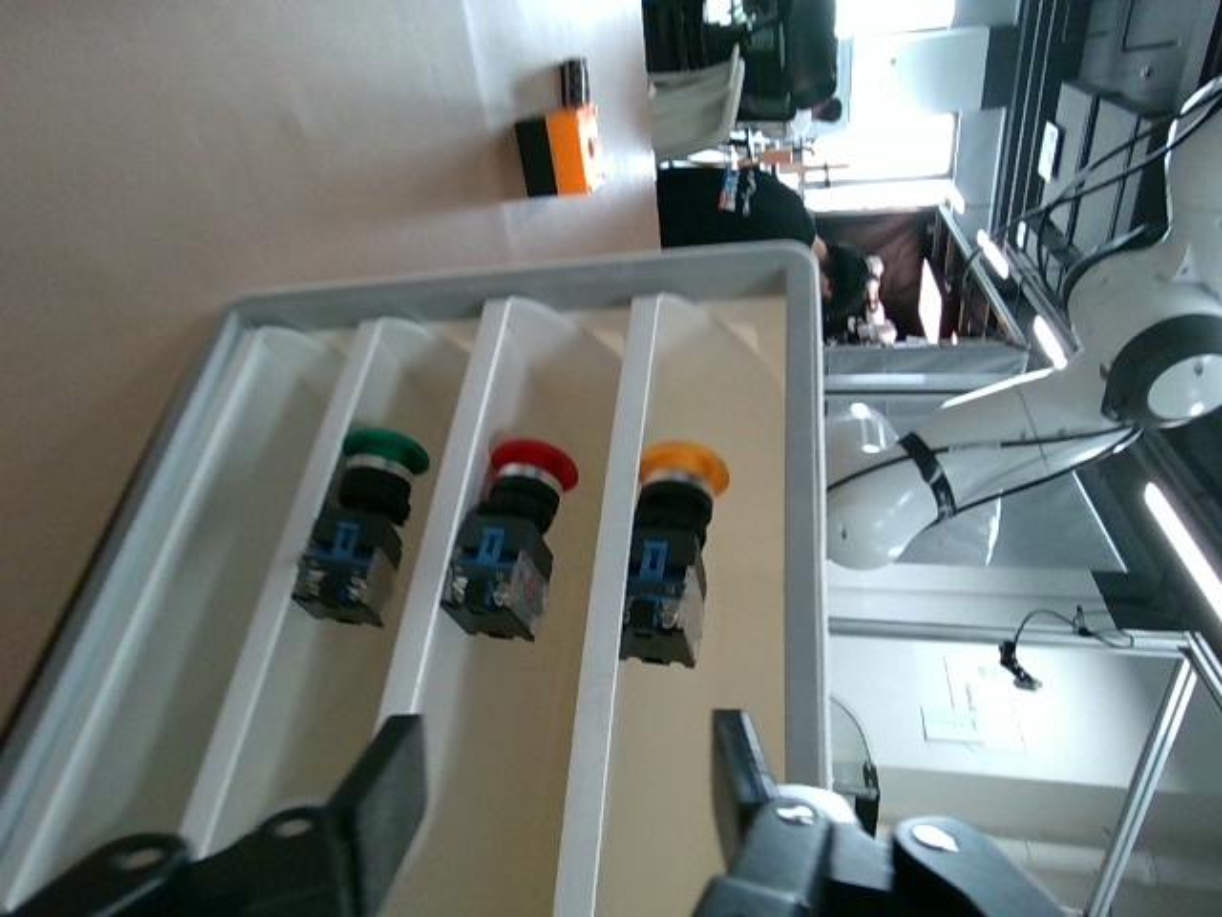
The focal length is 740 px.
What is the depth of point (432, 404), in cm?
34.4
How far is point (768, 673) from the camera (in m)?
0.238
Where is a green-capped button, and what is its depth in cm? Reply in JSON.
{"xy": [365, 537], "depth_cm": 28.6}
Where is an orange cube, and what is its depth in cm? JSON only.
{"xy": [564, 151], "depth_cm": 74.6}
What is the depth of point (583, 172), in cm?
75.5
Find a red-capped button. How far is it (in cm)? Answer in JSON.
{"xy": [512, 547], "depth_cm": 27.3}
